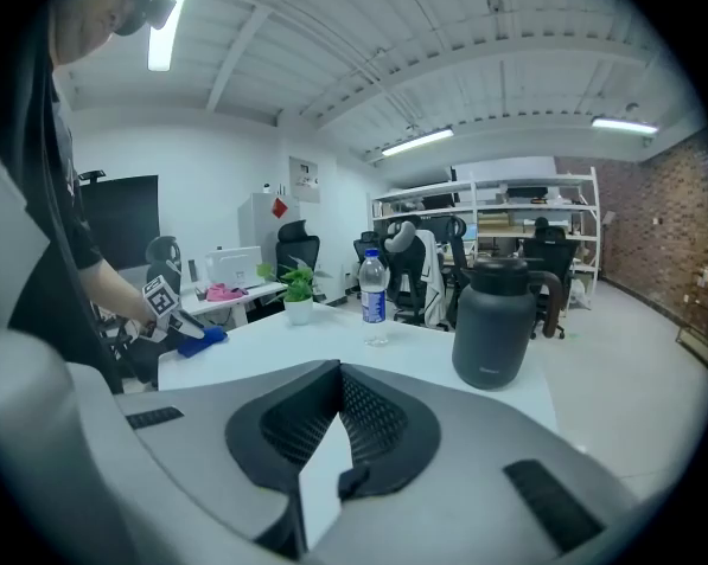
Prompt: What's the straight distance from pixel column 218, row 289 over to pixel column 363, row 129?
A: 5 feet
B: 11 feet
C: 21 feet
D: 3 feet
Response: B

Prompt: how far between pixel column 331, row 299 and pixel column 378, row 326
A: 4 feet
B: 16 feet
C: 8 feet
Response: C

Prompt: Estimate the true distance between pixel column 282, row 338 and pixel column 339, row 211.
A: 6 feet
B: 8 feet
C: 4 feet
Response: B

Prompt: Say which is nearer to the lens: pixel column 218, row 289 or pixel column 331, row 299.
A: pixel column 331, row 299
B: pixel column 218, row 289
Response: B

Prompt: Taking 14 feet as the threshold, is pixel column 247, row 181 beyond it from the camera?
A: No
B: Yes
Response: A

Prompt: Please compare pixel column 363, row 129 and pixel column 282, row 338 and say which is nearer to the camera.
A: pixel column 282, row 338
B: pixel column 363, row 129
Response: A

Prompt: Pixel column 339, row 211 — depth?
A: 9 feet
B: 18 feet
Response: A

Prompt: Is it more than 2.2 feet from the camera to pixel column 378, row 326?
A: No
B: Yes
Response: A

